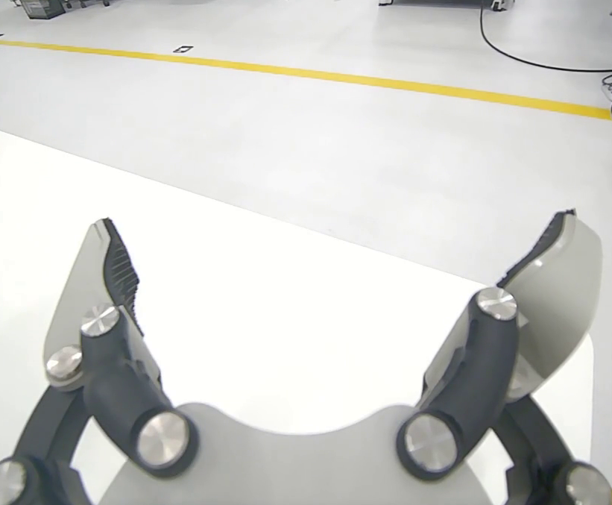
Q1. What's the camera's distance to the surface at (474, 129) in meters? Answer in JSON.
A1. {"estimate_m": 1.42}

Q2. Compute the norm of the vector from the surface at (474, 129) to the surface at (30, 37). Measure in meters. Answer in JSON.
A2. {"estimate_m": 3.54}

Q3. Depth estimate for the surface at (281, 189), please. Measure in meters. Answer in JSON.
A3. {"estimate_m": 1.33}

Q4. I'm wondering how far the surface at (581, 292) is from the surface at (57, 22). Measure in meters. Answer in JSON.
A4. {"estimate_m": 4.23}

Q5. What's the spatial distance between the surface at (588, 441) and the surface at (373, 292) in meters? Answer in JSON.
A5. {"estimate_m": 0.19}

